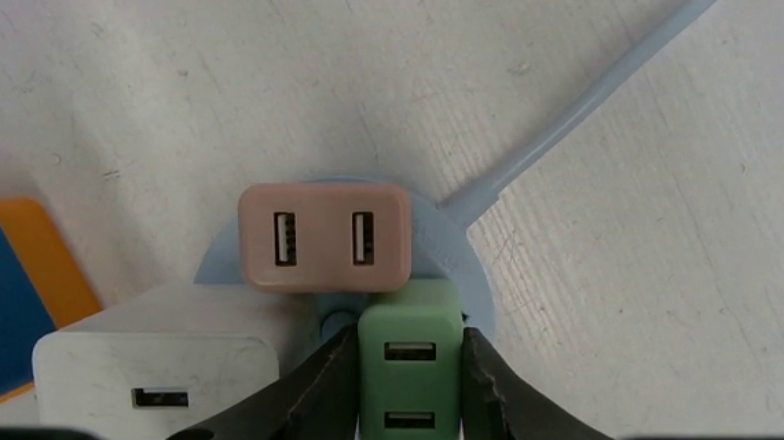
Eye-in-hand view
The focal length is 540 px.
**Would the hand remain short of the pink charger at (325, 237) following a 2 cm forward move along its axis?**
no

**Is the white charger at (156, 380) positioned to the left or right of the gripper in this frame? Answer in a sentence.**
It's left for the white charger at (156, 380).

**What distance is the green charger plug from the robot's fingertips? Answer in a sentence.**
I estimate 1.8 cm.

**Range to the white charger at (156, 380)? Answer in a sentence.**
The depth is 12.3 cm.

